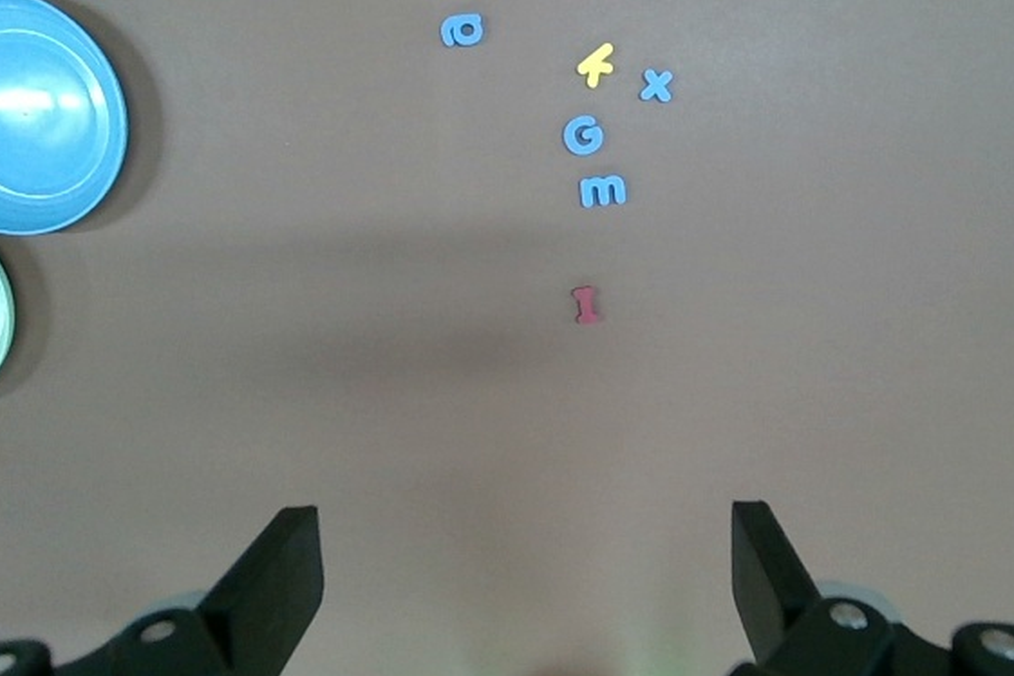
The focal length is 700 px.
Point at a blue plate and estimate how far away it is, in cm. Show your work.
Position in the image: (58, 127)
Opposite edges: (58, 11), (58, 228)
Span in pixels = 228 − 11 = 217 px
Actual span ≈ 17.6 cm
Depth = focal length × actual span / span in pixels = 700 × 17.6 / 217 = 56.8 cm
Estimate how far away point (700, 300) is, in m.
0.609
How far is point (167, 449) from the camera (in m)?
0.648
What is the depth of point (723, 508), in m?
0.647
